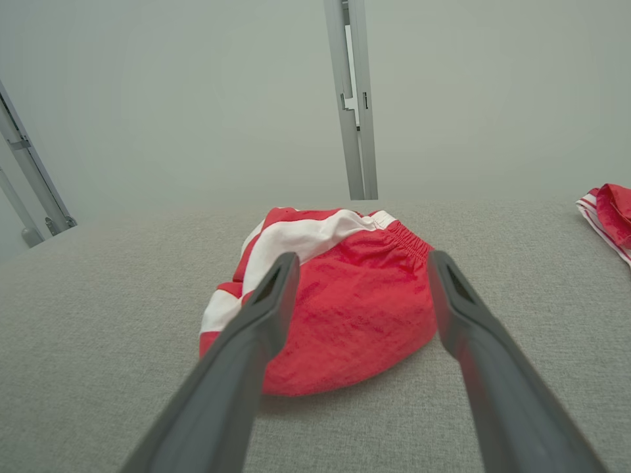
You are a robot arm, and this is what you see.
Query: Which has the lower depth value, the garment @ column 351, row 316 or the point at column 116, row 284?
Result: The garment @ column 351, row 316.
